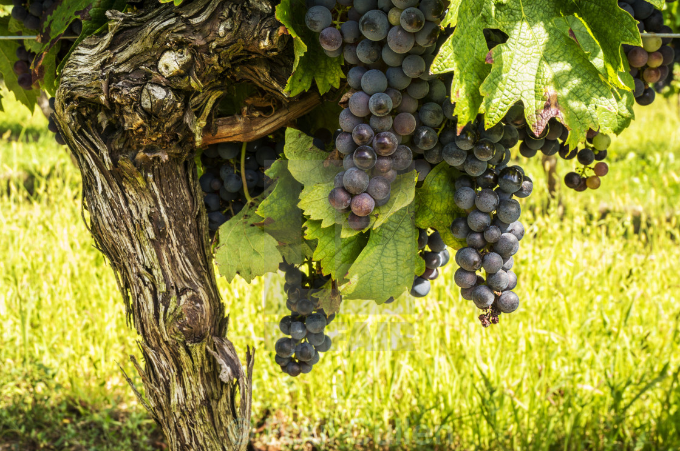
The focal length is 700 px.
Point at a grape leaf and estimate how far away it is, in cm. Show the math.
Position in the image: (599, 63)
Opposite edges: (572, 16), (632, 118)
Apparent size = √((632 − 572)² + (118 − 16)²) = 118 px
Physical size ≈ 7.3 cm
Distance = focal length × physical size ÷ apparent size = 700 × 7.3 ÷ 118 = 43.3 cm
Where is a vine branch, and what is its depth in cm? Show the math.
Position in the image: (258, 123)
Opposite edges: (203, 141), (319, 102)
Apparent size = √((319 − 203)² + (141 − 102)²) = 122 px
Physical size ≈ 9.3 cm
Distance = focal length × physical size ÷ apparent size = 700 × 9.3 ÷ 122 = 53.4 cm
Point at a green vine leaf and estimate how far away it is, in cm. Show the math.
Position in the image: (386, 260)
Opposite edges: (362, 298), (413, 208)
Apparent size = √((413 − 362)² + (298 − 208)²) = 103 px
Physical size ≈ 7.1 cm
Distance = focal length × physical size ÷ apparent size = 700 × 7.1 ÷ 103 = 48.3 cm
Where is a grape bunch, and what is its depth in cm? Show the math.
Position in the image: (487, 216)
Opposite edges: (481, 118), (492, 322)
Apparent size = √((492 − 481)² + (322 − 118)²) = 204 px
Physical size ≈ 13.3 cm
Distance = focal length × physical size ÷ apparent size = 700 × 13.3 ÷ 204 = 45.6 cm
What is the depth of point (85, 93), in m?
0.473
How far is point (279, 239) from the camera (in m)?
0.543
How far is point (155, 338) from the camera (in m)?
0.546
